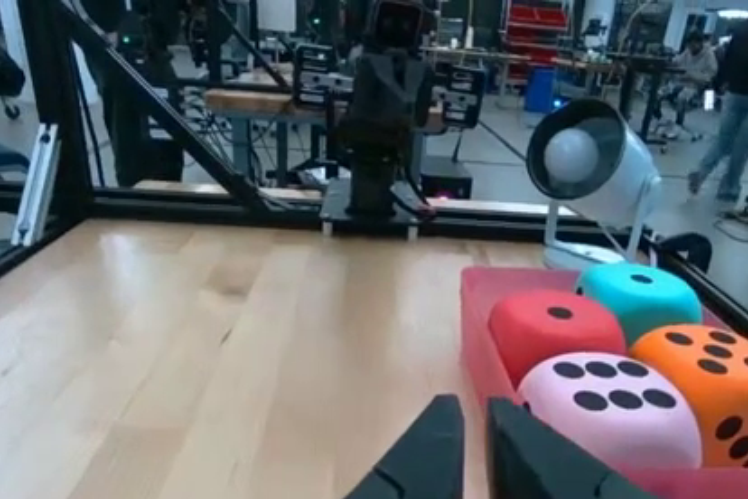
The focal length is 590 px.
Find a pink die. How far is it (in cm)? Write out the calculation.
Location: (600, 396)
Edge pixels: (547, 360), (699, 464)
Apparent span = sqrt((699 - 547)**2 + (464 - 360)**2) = 184 px
True span ~ 9.1 cm
Distance from the camera = focal length * true span / apparent span = 590 * 9.1 / 184 = 29.2 cm
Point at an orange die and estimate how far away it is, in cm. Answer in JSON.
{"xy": [734, 380], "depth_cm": 32.1}
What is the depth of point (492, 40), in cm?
491.1
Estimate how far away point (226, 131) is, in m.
2.02
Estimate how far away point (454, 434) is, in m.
0.09
